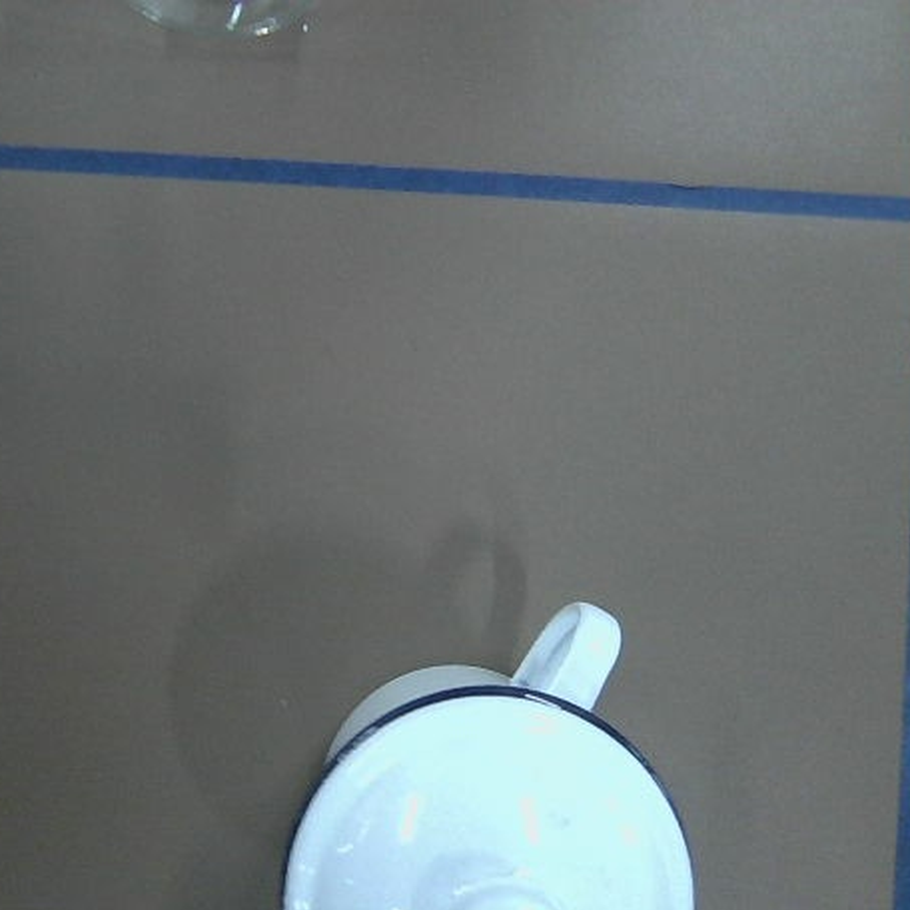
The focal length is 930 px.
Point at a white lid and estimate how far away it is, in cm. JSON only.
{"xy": [487, 827], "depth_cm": 23.6}
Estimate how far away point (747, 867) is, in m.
0.341
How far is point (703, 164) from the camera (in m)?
0.358
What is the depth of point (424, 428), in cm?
35.2
